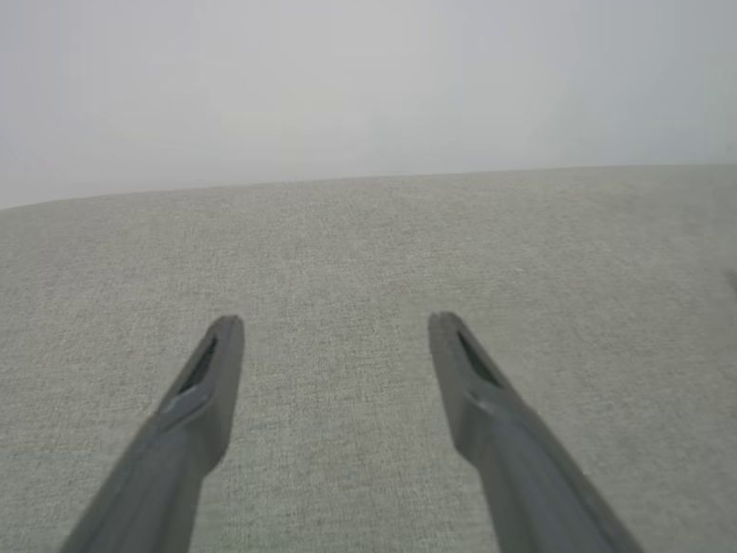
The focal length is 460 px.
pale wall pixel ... x=304, y=53
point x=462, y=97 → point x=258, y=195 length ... 298 mm
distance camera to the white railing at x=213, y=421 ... not found
